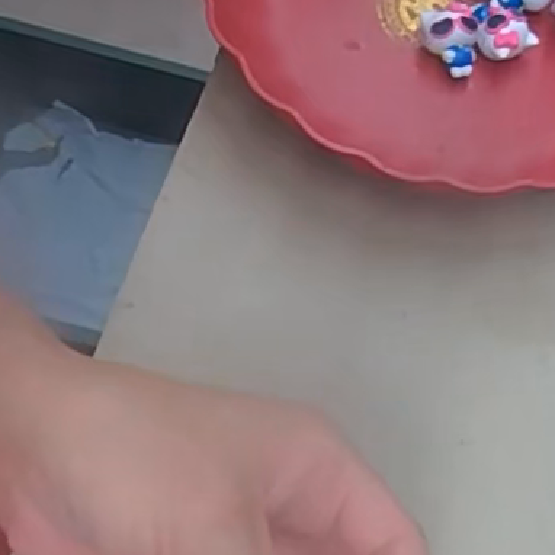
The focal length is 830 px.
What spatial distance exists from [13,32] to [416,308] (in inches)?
33.99

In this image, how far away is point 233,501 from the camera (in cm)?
21.6

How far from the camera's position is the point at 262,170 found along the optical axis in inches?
14.38

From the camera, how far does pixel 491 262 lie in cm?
35.2

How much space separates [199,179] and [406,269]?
0.313 feet

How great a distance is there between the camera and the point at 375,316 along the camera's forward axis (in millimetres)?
341

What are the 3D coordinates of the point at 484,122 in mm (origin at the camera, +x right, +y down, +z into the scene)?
(96, -72, 373)

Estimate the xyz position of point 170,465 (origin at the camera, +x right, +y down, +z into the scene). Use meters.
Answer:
(-0.025, 0.045, 0.216)

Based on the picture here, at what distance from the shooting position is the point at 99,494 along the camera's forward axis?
21.7 cm

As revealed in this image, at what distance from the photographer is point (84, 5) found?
1328 millimetres

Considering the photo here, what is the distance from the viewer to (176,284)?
34.1cm

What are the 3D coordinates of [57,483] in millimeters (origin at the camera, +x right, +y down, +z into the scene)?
(-52, 49, 222)

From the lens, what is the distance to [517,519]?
1.027ft

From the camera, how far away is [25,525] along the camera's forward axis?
0.239 metres
